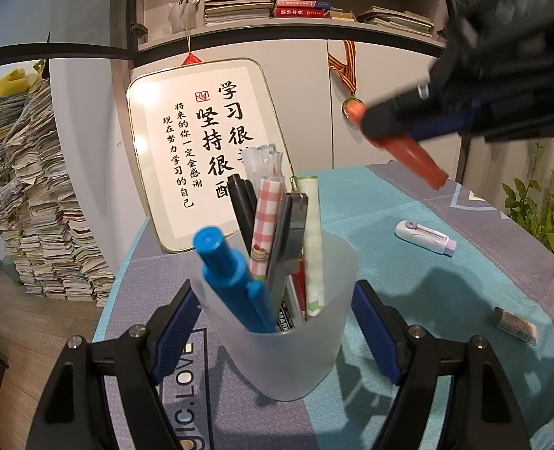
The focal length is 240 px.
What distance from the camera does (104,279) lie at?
0.761 meters

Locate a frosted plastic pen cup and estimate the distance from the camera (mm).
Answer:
[290, 339], 79 mm

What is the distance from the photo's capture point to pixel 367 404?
0.112m

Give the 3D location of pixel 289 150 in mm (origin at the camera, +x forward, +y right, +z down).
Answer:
(609, 32, -195)

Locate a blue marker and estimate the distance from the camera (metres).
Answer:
(231,278), 0.058 metres

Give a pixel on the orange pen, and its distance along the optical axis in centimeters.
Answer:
(414, 157), 9.1 centimeters

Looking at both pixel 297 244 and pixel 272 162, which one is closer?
pixel 297 244

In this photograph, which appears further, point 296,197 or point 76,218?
point 76,218

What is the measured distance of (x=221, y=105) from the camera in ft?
0.898

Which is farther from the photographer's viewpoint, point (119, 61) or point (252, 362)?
point (119, 61)

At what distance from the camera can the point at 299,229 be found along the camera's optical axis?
9.6 centimetres

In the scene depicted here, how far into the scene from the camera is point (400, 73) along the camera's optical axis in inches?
20.31

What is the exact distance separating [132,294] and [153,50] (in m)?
0.596

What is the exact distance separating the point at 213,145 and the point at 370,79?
0.511 m

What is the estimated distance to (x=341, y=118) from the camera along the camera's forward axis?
1.899 feet

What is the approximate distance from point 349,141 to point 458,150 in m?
0.484

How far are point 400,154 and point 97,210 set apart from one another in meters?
0.730

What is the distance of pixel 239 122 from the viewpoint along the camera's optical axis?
11.17 inches

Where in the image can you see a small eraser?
(514, 325)

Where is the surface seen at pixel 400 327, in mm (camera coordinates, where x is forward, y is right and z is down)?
(74, 46, 38)

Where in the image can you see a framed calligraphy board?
(200, 149)

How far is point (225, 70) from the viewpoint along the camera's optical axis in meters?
0.272
